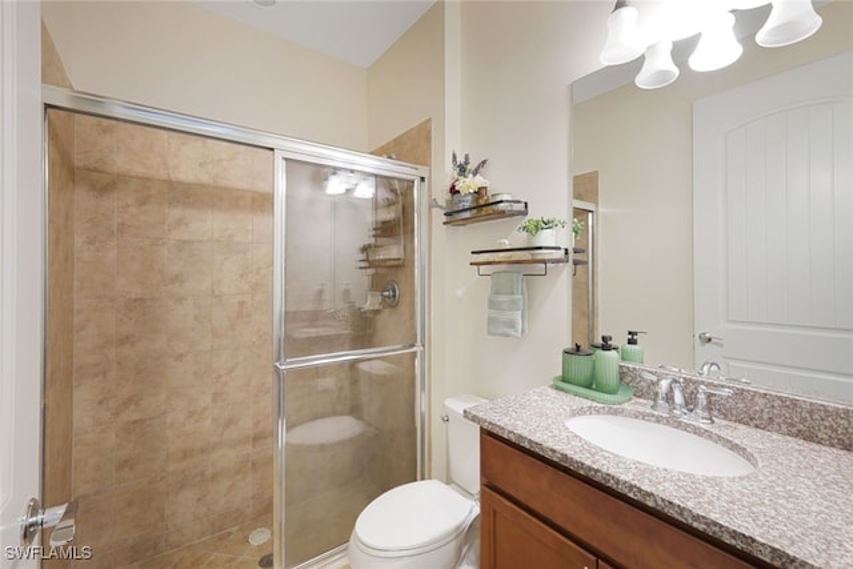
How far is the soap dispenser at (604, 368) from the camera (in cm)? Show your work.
Endpoints: (606, 335), (606, 394)
True span ~ 20.4 cm
Apparent span = 394 - 335 = 59 px
Focal length ~ 350 px
Depth = focal length * true span / apparent span = 350 * 20.4 / 59 = 121.0 cm
